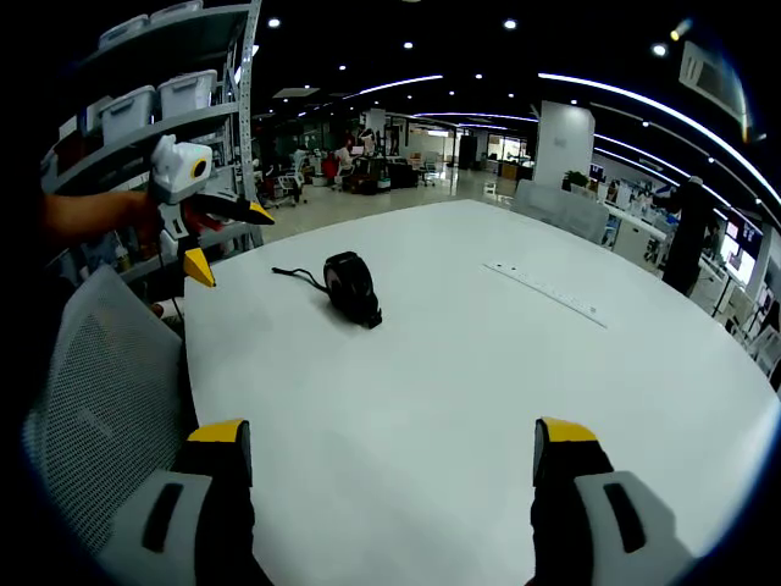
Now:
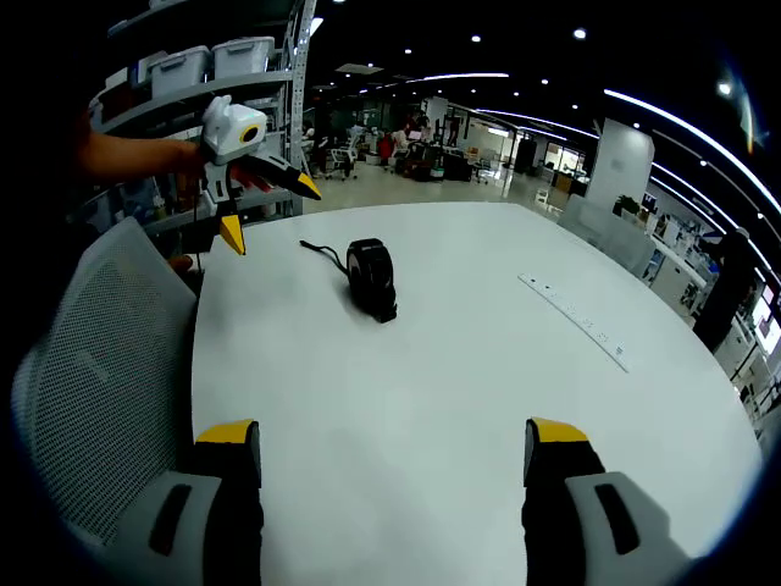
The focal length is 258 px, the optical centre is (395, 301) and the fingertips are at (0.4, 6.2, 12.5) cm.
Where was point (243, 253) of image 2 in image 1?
[214, 284]
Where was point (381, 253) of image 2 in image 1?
[358, 263]
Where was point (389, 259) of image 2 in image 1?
[366, 268]
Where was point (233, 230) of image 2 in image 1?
[200, 263]
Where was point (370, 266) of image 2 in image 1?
[350, 277]
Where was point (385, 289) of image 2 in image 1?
[367, 297]
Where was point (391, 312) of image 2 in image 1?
[376, 318]
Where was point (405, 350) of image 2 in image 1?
[392, 354]
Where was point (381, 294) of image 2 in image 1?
[364, 302]
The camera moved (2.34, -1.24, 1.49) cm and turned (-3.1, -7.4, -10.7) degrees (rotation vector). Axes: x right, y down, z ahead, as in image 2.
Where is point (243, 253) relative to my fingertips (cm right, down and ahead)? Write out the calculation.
Same point in image 1: (214, 284)
Lens distortion: too large to triangulate
Depth by eye: about 25.3 cm
Right of the camera: about -17.3 cm
Down from the camera: about -5.5 cm
Offset = (right, down, depth) - fingertips = (-17.3, -5.5, 25.3) - (0.4, 6.2, 12.5) = (-17.7, -11.7, 12.8) cm
Between the fingers? no
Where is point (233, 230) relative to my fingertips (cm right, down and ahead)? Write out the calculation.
Same point in image 1: (200, 263)
Lens distortion: too large to triangulate
Depth by eye: about 24.2 cm
Right of the camera: about -18.3 cm
Down from the camera: about -8.1 cm
Offset = (right, down, depth) - fingertips = (-18.3, -8.1, 24.2) - (0.4, 6.2, 12.5) = (-18.7, -14.3, 11.7) cm
Between the fingers? no
